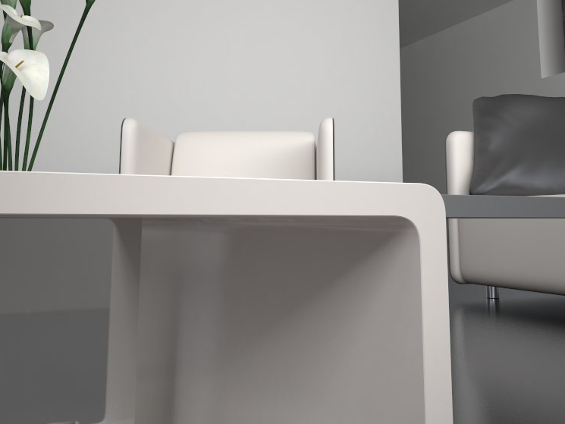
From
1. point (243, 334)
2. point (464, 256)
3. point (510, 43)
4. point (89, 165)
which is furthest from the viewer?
point (510, 43)

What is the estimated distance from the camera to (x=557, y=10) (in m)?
5.61

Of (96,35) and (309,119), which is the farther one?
(309,119)

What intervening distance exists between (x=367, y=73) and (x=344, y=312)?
4.65 meters

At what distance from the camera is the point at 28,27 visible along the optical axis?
4.05 ft

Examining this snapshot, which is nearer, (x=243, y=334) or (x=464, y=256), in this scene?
(x=243, y=334)

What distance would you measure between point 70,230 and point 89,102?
371 centimetres

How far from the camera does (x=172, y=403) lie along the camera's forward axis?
689 mm

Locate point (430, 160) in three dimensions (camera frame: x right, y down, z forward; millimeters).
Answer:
(1563, -542, 7031)

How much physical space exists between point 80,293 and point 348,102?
4.33 metres

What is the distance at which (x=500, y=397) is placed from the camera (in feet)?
3.90

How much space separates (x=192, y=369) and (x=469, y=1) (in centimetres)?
588

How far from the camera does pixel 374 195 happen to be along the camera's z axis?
31cm

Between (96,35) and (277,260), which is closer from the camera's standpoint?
(277,260)

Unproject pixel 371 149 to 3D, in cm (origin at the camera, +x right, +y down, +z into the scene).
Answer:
(66, -45, 487)

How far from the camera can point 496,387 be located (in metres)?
1.26

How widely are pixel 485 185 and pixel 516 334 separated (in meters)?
0.88

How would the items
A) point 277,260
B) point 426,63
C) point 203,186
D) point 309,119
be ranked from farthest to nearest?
point 426,63 > point 309,119 > point 277,260 > point 203,186

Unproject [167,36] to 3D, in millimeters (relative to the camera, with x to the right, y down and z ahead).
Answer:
(-757, -1152, 4296)

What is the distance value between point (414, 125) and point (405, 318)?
282 inches

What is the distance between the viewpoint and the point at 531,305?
2431mm

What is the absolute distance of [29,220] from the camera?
599mm

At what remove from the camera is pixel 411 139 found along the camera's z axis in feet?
24.1
